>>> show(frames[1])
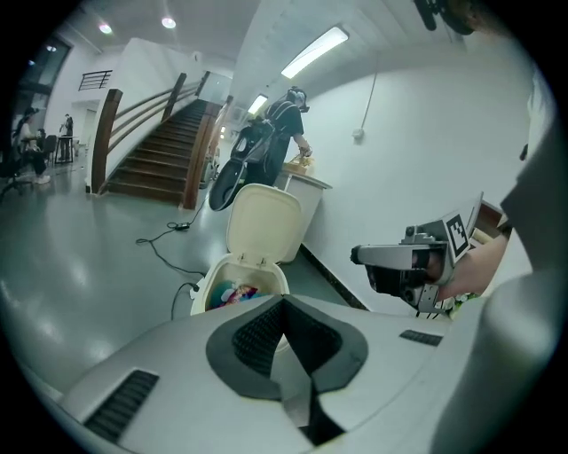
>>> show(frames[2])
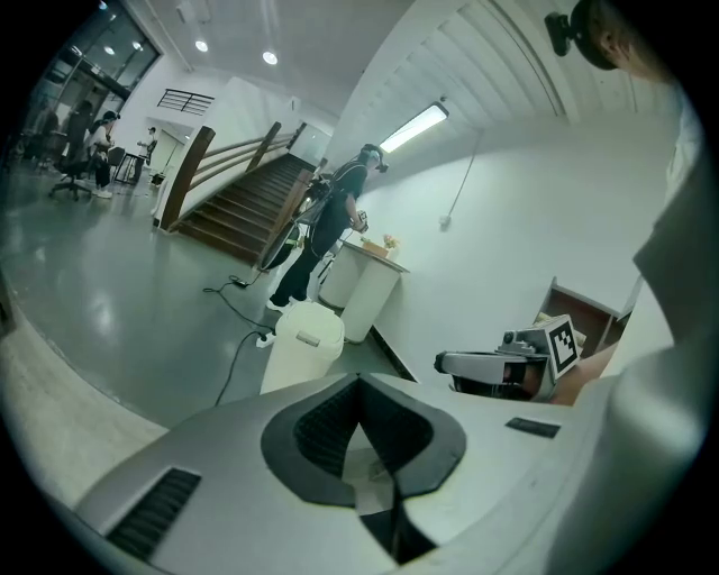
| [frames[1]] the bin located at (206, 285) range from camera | 261 mm |
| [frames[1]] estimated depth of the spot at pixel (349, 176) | 1107 mm |
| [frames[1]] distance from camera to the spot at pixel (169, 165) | 1573 mm |
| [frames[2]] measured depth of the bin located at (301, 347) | 447 mm |
